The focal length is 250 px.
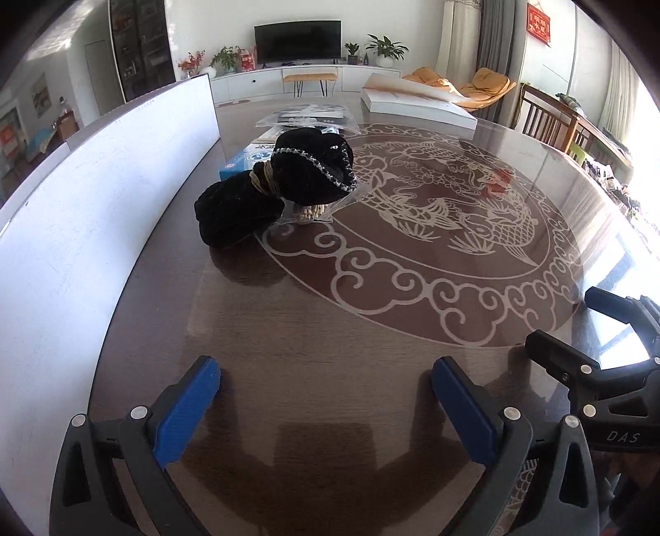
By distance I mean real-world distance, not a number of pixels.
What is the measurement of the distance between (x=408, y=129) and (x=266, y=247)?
298 millimetres

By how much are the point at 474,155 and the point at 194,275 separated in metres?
0.360

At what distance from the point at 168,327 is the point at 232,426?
0.070 meters

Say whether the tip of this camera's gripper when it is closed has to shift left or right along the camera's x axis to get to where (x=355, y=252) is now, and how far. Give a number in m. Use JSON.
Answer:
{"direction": "right", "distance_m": 0.021}

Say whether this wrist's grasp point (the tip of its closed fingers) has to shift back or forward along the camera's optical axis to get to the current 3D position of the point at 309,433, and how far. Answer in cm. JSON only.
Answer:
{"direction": "back", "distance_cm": 3.1}

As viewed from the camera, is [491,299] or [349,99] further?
[349,99]

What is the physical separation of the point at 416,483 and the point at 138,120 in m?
0.290

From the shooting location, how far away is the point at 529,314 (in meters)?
0.130

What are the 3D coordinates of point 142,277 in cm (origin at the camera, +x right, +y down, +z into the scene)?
(-13.1, -0.6, 15.1)

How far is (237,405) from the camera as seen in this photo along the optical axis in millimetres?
106

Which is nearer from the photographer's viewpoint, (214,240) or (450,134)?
(214,240)

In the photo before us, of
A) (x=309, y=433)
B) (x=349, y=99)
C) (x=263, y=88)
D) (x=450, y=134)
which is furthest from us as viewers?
(x=263, y=88)

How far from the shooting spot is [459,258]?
0.158 meters

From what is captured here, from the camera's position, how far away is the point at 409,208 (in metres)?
0.188

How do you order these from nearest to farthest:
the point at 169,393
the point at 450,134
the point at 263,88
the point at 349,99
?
1. the point at 169,393
2. the point at 450,134
3. the point at 349,99
4. the point at 263,88

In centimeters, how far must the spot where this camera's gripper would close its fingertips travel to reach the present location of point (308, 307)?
2.6

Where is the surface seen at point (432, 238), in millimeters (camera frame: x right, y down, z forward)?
(78, -34, 168)

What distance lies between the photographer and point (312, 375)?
0.115 meters

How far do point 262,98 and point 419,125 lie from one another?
8.614 ft

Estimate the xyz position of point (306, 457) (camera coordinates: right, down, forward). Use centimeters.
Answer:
(-0.7, 7.5, 9.3)

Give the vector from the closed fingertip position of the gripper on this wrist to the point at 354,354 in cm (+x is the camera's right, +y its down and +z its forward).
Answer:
(1.6, -0.1, -0.9)

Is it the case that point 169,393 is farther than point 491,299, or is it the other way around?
point 491,299

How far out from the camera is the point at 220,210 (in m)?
0.140

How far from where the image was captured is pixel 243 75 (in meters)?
1.862

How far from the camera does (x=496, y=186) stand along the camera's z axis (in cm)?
22.3

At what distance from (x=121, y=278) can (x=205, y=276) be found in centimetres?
7.1

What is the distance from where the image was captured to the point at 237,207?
0.453 feet
